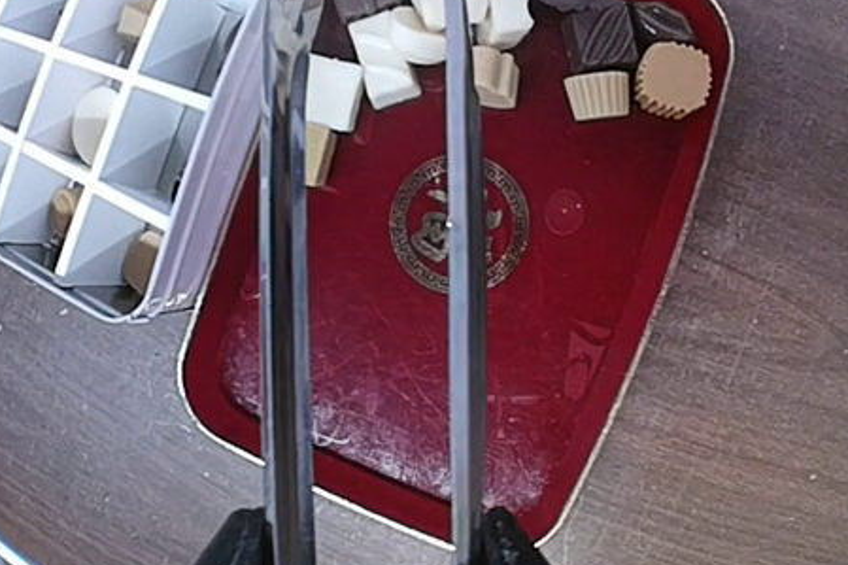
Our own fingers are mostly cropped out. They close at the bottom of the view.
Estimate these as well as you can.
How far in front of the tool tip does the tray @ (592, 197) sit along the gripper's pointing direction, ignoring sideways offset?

Approx. 15.5 cm

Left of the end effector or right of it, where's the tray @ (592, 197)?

Right

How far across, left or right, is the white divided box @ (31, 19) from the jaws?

Left 15.9 cm

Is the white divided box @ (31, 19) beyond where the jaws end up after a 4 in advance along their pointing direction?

Yes

